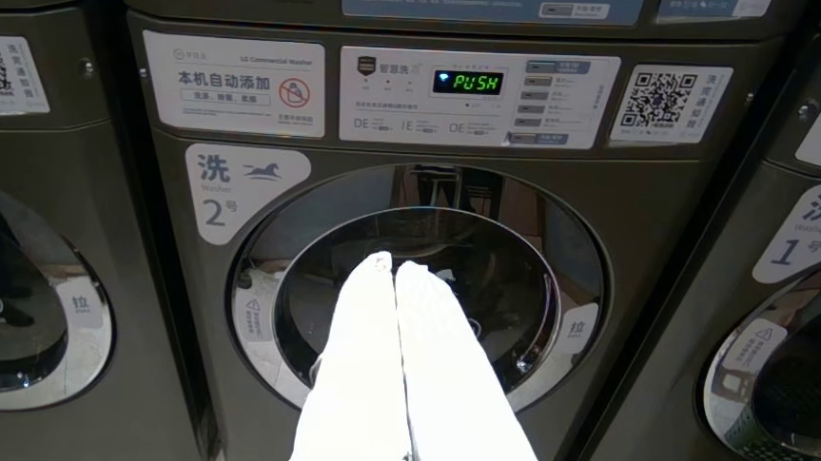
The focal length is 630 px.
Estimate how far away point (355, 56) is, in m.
0.622
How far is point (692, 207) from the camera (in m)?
0.759
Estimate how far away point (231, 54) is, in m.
0.633
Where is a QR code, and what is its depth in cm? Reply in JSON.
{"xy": [659, 93], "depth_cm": 64.3}
